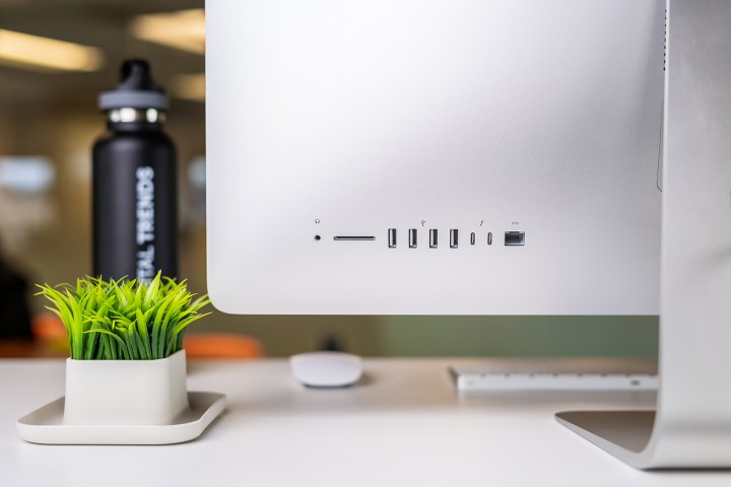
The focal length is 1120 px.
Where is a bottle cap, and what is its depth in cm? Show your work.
Pixel: (134, 89)
Edge pixels: (100, 94), (159, 86)
Size in the image = √((159 - 100)² + (94 - 86)²) = 60 px
Physical size ≈ 5.0 cm
Depth = focal length · physical size / size in the image = 1120 · 5.0 / 60 = 93.3 cm
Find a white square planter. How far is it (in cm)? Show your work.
Pixel: (126, 392)
Edge pixels: (66, 396), (186, 387)
Size in the image = √((186 - 66)² + (396 - 387)²) = 120 px
Physical size ≈ 8.1 cm
Depth = focal length · physical size / size in the image = 1120 · 8.1 / 120 = 75.6 cm
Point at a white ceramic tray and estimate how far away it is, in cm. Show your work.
Pixel: (121, 434)
Edge pixels: (19, 432), (222, 410)
Size in the image = √((222 - 19)² + (432 - 410)²) = 204 px
Physical size ≈ 13.8 cm
Depth = focal length · physical size / size in the image = 1120 · 13.8 / 204 = 75.8 cm
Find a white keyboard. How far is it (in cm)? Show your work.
Pixel: (557, 374)
Edge pixels: (452, 374), (657, 372)
Size in the image = √((657 - 452)² + (374 - 372)²) = 205 px
Physical size ≈ 17.2 cm
Depth = focal length · physical size / size in the image = 1120 · 17.2 / 205 = 94.0 cm
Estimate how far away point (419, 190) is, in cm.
80.6
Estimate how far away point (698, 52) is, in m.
0.704
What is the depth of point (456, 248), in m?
0.808
